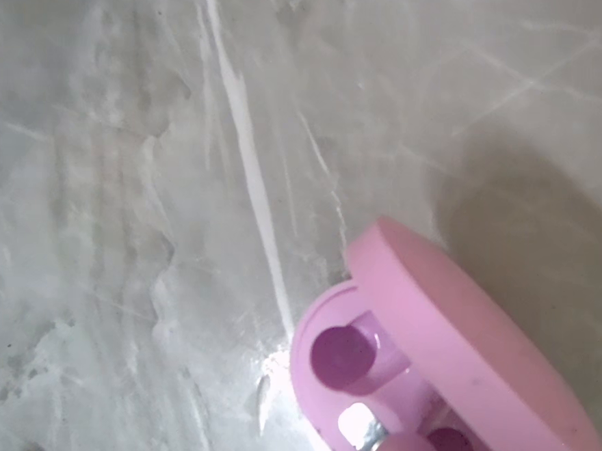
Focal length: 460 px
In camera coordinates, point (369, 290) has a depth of 7.0 cm.
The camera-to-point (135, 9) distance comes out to 14.2 cm.
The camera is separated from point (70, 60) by 15.0 cm.
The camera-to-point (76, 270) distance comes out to 15.2 cm.
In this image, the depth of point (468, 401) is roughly 6.1 cm.
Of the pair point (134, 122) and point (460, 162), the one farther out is point (134, 122).
